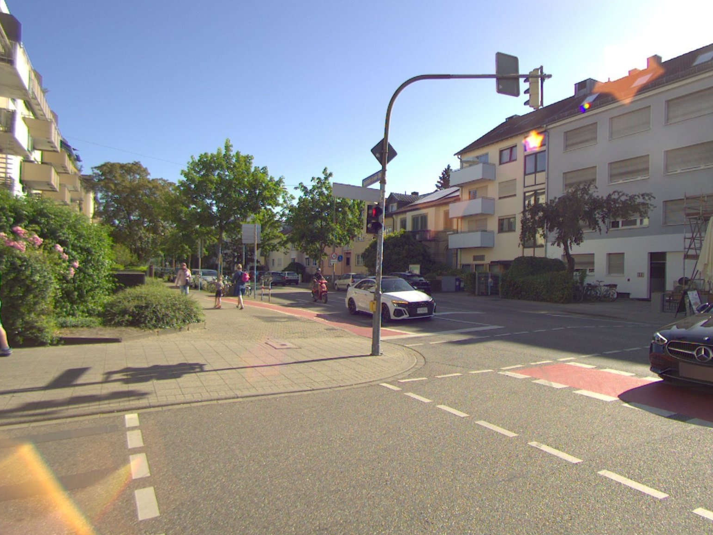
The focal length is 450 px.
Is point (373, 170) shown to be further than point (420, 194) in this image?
No

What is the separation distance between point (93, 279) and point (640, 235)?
2818 cm

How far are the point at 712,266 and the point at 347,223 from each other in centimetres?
2958

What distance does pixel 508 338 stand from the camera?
10468 mm

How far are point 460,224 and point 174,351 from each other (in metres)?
36.2

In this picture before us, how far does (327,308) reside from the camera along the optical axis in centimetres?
1862

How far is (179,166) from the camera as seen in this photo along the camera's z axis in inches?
1152

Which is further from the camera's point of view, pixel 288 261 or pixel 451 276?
pixel 288 261

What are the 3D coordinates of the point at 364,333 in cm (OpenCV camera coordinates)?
(22, 167, 1201)

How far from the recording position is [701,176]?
78.2 ft

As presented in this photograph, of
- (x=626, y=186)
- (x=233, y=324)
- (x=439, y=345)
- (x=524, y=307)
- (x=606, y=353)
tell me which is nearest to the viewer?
(x=606, y=353)

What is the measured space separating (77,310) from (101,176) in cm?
5716

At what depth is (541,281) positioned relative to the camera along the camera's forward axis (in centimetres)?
2423

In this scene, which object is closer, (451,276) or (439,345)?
(439,345)

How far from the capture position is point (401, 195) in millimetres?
53436

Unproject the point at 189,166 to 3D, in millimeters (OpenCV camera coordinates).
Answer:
(-10974, -6363, 30576)

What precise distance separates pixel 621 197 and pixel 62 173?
48.6m

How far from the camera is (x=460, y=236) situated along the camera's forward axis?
39387 millimetres

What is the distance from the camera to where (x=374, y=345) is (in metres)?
8.92

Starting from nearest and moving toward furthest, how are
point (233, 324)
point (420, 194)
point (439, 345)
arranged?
point (439, 345), point (233, 324), point (420, 194)

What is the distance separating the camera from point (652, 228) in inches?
1027

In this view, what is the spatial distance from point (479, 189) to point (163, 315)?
33.5m

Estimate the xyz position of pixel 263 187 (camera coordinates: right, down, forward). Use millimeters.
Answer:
(-6311, -5238, 31408)
